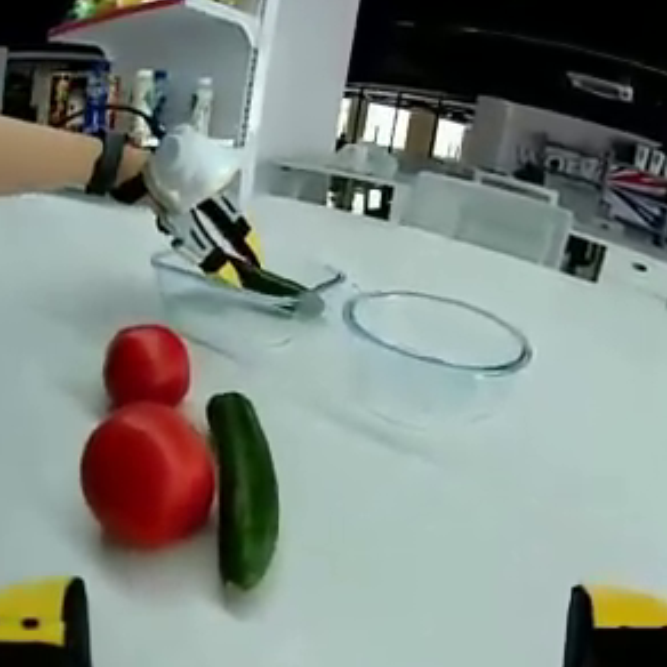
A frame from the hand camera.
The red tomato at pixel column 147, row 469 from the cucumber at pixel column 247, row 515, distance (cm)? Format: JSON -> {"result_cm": 5.7}
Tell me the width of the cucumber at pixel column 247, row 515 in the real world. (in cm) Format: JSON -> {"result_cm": 3.2}
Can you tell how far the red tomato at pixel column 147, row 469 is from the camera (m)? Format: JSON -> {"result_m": 0.220}
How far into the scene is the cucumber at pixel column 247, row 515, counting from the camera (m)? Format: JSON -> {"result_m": 0.239}
